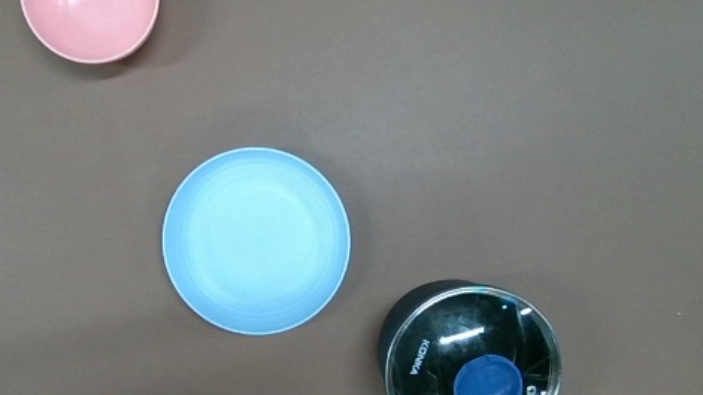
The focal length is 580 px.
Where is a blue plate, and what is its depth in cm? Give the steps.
Location: (257, 240)
Opposite edges: (161, 241), (351, 241)
Apparent span = 351 - 161 = 190 px
Physical span ~ 20.1 cm
Distance = focal length * physical span / apparent span = 580 * 20.1 / 190 = 61.4 cm
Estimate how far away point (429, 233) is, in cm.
63.3
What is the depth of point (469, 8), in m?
0.602
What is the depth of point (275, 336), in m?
0.650
